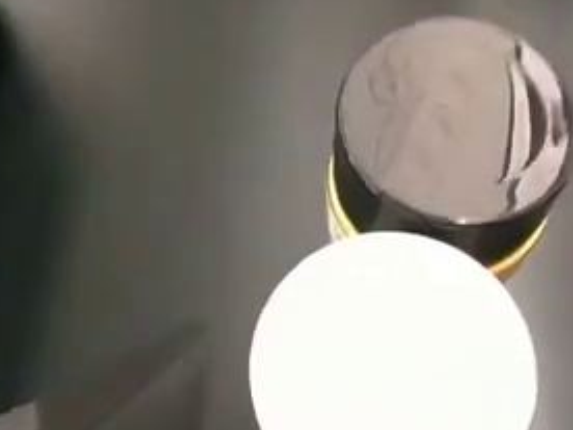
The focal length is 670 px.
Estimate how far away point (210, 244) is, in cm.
22.5
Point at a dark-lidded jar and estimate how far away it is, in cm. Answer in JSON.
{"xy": [453, 129], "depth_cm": 11.5}
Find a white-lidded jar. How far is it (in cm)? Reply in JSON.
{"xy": [391, 374], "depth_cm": 10.1}
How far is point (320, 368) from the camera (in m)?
0.100
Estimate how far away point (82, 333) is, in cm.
21.1
